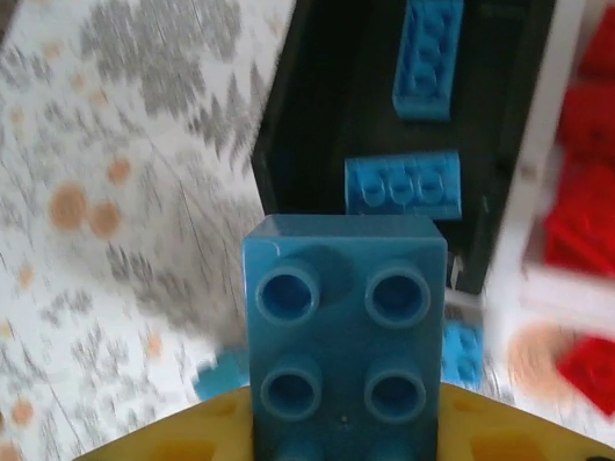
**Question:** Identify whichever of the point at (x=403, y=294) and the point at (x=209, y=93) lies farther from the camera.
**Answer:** the point at (x=209, y=93)

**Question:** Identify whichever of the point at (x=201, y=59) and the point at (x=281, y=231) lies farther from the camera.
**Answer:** the point at (x=201, y=59)

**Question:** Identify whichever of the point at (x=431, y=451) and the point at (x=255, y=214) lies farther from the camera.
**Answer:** the point at (x=255, y=214)

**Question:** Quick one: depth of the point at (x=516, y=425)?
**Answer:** 69 mm

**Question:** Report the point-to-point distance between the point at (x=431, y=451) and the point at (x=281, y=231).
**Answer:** 42 mm

